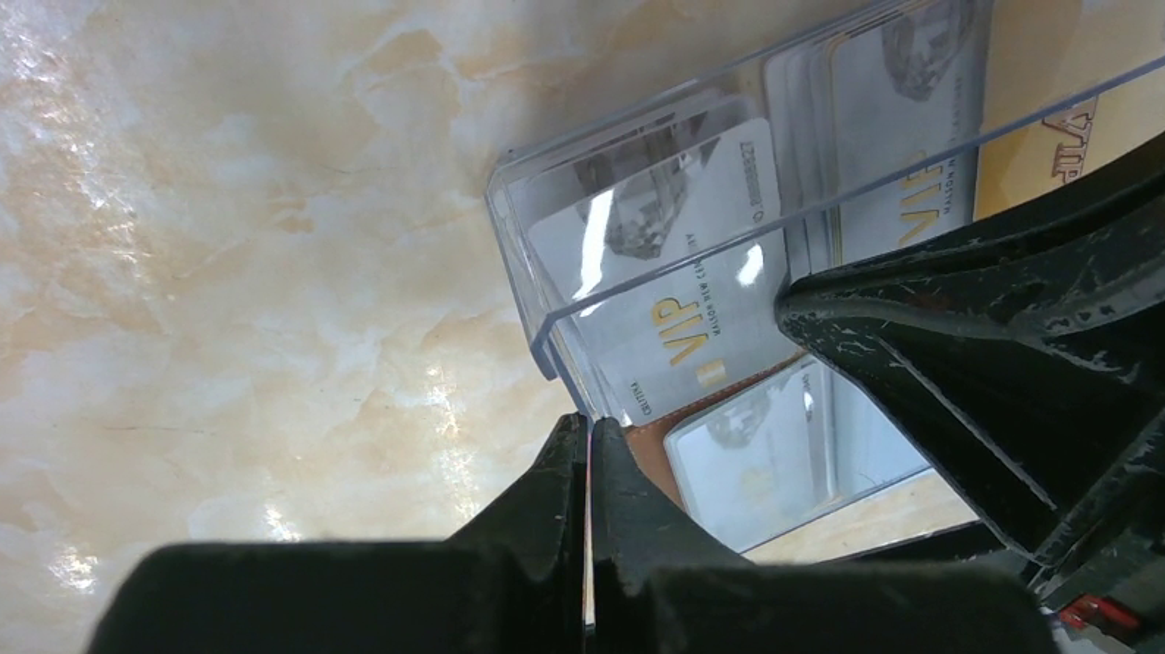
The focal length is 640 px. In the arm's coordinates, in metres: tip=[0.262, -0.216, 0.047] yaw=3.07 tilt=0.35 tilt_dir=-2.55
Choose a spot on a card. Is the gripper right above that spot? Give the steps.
Card: at (683, 336)
Where the gripper would land: (555, 357)
Gap right in the image ≈ 0.035 m
Gap up in the image ≈ 0.003 m
Image right, in the arm's axes = (cos(yaw), sin(yaw)) = (cos(3.07), sin(3.07)) = (-0.997, 0.072)
Image up, in the arm's axes = (-sin(yaw), cos(yaw)) = (-0.072, -0.997)
Move = gap right * image right + gap up * image up = 0.035 * (-0.997, 0.072) + 0.003 * (-0.072, -0.997) = (-0.035, 0.000) m
Goal = tip + move = (0.262, -0.216) + (-0.035, 0.000) = (0.227, -0.216) m
Length of the move = sqrt((-0.035)^2 + 0.000^2) = 0.035 m
Lined up (within 0.02 m)? 0.035 >= 0.02, so no
